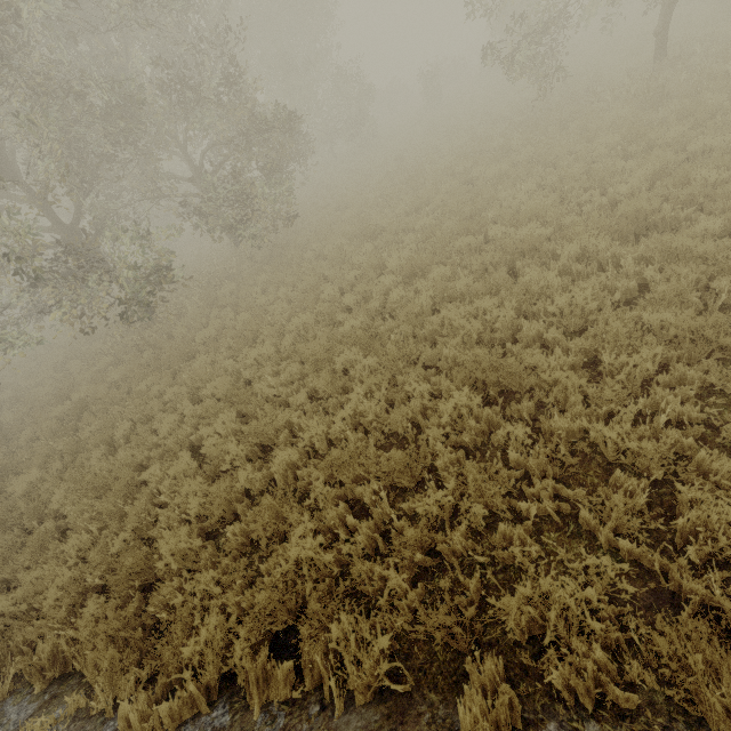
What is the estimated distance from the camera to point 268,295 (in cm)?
1198

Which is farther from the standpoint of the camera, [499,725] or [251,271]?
[251,271]

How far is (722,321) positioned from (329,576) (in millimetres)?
5724

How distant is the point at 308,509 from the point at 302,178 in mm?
29145

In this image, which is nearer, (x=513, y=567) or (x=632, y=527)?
(x=632, y=527)

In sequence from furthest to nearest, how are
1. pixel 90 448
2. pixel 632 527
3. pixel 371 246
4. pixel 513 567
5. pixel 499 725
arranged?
1. pixel 371 246
2. pixel 90 448
3. pixel 513 567
4. pixel 632 527
5. pixel 499 725

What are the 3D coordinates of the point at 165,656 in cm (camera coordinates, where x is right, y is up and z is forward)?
(-219, -318, 399)

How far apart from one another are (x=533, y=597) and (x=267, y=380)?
6.01 metres

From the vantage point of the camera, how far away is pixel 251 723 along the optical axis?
334 cm

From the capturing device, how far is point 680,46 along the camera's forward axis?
12.7 metres

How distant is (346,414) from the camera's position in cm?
583

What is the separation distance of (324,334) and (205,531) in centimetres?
422

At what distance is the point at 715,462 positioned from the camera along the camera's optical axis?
339 cm

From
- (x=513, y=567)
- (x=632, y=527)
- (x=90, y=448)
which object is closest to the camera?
(x=632, y=527)

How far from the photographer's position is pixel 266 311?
11.2 m

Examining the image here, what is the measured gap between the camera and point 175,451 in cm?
732

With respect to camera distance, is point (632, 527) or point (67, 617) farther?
point (67, 617)

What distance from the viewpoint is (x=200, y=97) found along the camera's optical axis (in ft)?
40.8

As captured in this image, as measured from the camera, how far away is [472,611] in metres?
3.16

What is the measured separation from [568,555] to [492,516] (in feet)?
2.70

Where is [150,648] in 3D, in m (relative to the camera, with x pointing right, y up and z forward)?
(-2.53, -3.32, 4.29)

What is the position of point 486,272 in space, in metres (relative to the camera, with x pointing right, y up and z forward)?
(2.54, 1.96, 7.71)

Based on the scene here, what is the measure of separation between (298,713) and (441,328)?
18.8ft
